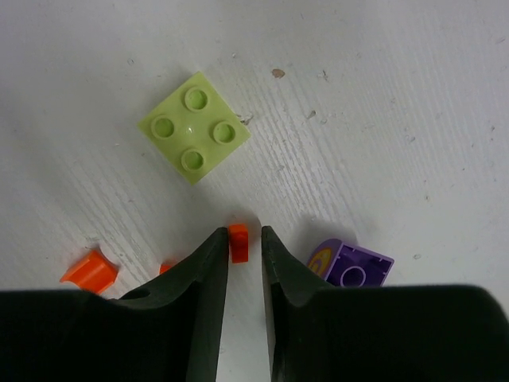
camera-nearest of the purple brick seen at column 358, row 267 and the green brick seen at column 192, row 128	the green brick
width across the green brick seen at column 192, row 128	3 centimeters
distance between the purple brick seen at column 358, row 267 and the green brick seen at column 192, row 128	10 centimeters
